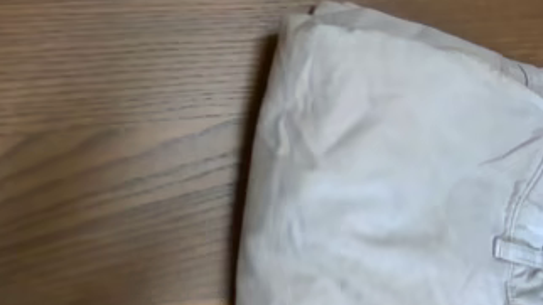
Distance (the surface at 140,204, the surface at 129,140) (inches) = 1.7
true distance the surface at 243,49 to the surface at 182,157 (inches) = 3.3
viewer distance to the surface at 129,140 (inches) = 14.0
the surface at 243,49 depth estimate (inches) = 14.7
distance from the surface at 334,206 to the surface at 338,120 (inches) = 2.1
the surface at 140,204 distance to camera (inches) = 14.0
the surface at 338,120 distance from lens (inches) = 13.3
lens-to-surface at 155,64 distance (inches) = 14.2
